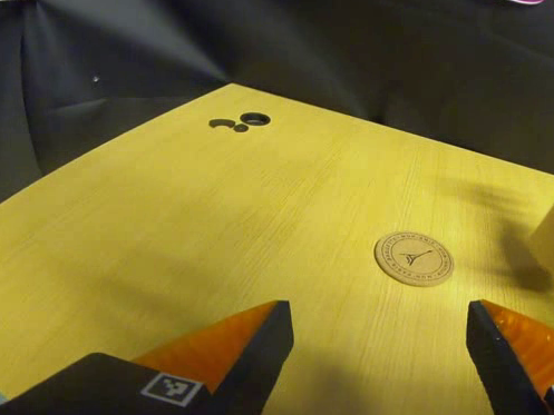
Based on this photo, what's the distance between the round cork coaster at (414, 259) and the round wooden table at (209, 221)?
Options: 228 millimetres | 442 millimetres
228 millimetres
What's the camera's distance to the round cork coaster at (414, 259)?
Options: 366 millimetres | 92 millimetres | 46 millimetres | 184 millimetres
366 millimetres
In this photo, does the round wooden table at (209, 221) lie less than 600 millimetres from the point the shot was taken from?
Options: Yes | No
Yes
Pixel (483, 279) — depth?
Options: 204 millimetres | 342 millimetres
342 millimetres
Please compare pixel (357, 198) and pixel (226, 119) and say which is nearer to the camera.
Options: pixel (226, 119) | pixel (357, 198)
pixel (357, 198)
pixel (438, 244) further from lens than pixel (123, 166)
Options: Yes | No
No
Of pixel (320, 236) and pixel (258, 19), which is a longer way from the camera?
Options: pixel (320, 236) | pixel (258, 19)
pixel (258, 19)
